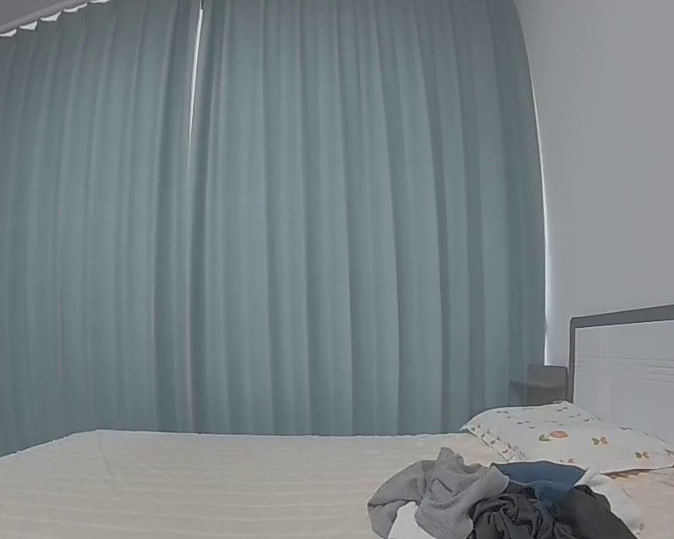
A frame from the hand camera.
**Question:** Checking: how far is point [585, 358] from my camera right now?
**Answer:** 1.47 meters

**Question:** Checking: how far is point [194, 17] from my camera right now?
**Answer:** 2.28 meters

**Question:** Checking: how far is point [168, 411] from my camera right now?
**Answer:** 1.89 meters

